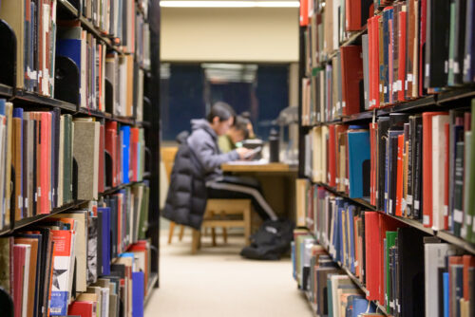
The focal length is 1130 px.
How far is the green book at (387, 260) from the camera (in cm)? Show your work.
Edges: (393, 231), (386, 312)
Actual span ~ 24.5 cm
Span in pixels = sqrt((393 - 386)**2 + (312 - 231)**2) = 81 px
Distance = focal length * actual span / span in pixels = 1130 * 24.5 / 81 = 341.8 cm
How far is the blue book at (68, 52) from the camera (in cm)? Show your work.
Edges: (78, 39), (78, 69)
Actual span ~ 10.0 cm
Span in pixels = 69 - 39 = 30 px
Distance = focal length * actual span / span in pixels = 1130 * 10.0 / 30 = 376.7 cm
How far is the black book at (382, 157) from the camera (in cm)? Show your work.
Edges: (383, 116), (382, 210)
Actual span ~ 28.5 cm
Span in pixels = sqrt((383 - 382)**2 + (210 - 116)**2) = 94 px
Distance = focal length * actual span / span in pixels = 1130 * 28.5 / 94 = 342.6 cm
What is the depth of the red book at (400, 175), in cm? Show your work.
Edges: (400, 134), (398, 216)
Actual span ~ 23.8 cm
Span in pixels = sqrt((400 - 398)**2 + (216 - 134)**2) = 82 px
Distance = focal length * actual span / span in pixels = 1130 * 23.8 / 82 = 328.0 cm
